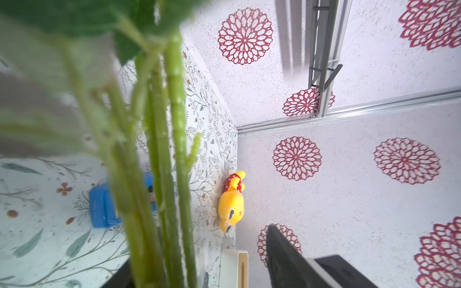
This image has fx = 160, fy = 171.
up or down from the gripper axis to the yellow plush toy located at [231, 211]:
down
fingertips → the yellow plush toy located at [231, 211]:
423 millimeters
